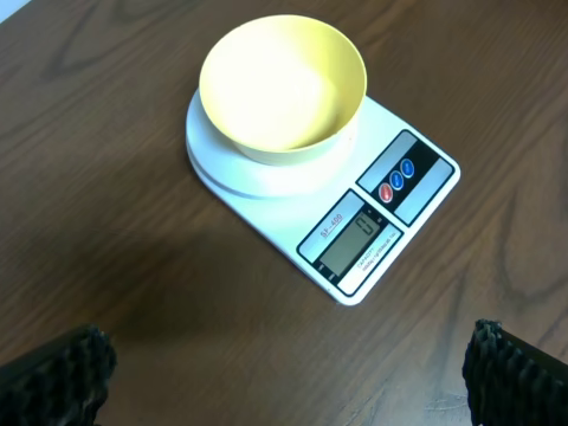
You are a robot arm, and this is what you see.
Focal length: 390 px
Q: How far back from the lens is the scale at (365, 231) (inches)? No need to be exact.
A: 12 inches
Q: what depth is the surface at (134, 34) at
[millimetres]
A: 406 millimetres
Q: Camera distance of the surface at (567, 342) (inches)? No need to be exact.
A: 11 inches
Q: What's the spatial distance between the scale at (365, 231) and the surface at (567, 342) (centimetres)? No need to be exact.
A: 17 centimetres
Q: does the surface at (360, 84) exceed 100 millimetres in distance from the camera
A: Yes
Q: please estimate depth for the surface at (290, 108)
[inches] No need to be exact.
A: 12 inches
